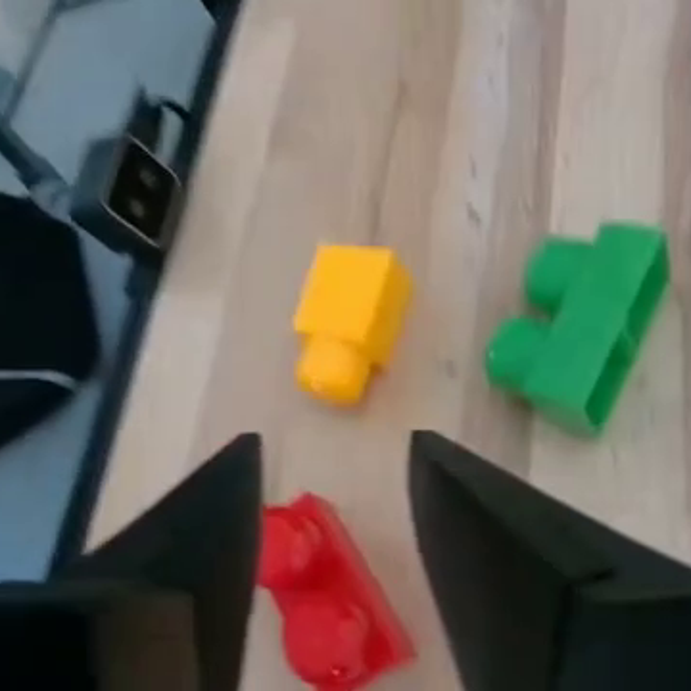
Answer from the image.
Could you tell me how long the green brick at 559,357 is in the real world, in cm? 6.5 centimeters
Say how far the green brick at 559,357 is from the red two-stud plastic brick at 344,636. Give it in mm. 108 millimeters
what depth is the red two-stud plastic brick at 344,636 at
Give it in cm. 19.1 centimeters
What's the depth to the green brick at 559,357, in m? 0.189 meters
